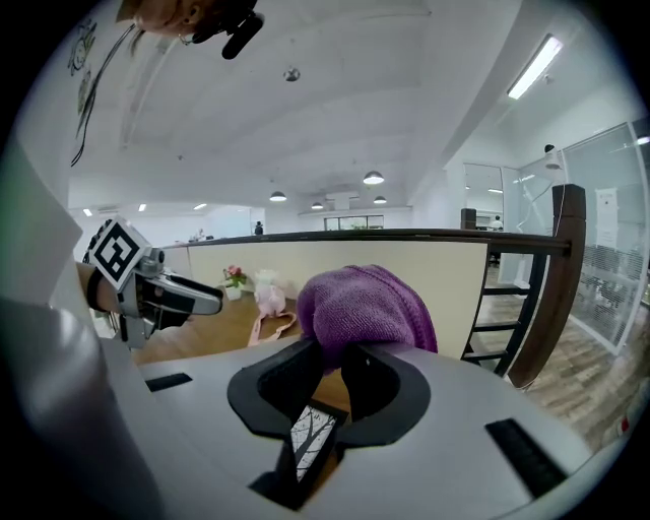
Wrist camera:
the spot at (276, 355) range from camera - 0.2 ft
the spot at (320, 259) range from camera - 1.9 ft
the spot at (333, 126) range from camera - 9.0 ft
